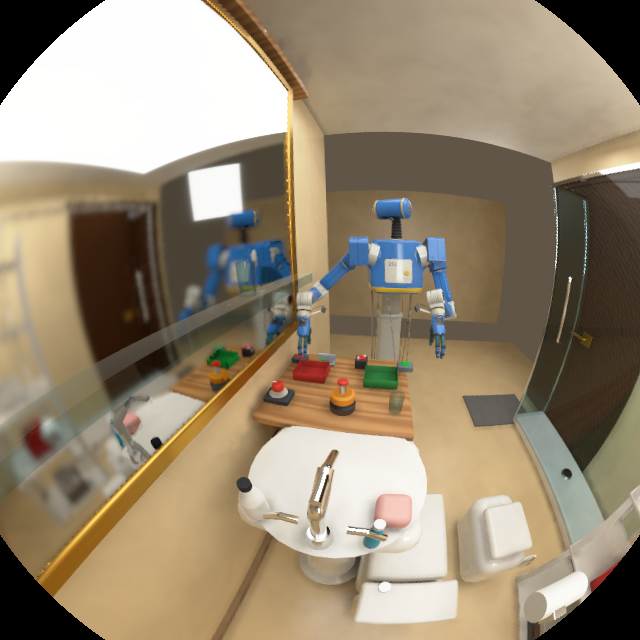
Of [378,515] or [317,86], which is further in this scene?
[317,86]

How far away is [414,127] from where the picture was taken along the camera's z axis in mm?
1353

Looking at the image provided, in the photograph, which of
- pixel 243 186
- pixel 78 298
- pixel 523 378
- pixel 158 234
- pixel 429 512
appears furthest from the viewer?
pixel 523 378

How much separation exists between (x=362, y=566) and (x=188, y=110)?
1.61 meters

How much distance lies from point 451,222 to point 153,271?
4738 millimetres

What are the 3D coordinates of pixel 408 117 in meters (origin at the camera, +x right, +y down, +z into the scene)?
(0.679, -1.554, 1.210)

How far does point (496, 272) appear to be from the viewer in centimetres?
371.6

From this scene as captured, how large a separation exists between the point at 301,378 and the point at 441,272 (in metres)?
0.93

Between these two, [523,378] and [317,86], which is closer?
[317,86]

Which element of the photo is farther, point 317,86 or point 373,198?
point 373,198

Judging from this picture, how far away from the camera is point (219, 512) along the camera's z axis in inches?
22.18

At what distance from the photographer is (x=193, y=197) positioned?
0.41 m

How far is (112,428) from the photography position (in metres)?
0.25

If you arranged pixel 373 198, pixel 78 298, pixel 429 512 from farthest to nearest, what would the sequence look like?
pixel 373 198
pixel 429 512
pixel 78 298

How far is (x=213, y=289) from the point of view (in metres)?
0.53

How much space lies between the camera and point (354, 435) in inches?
27.75

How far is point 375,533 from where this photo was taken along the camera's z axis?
0.31 metres

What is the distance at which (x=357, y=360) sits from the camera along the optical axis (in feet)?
3.61

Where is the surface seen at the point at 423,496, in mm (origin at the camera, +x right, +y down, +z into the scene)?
(275, 469, 449)

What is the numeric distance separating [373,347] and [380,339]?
5.989ft

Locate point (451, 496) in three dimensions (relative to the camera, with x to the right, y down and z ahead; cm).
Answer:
(85.9, 115.3, 103.4)

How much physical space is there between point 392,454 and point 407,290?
878mm

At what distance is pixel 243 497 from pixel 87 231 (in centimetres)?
58.0
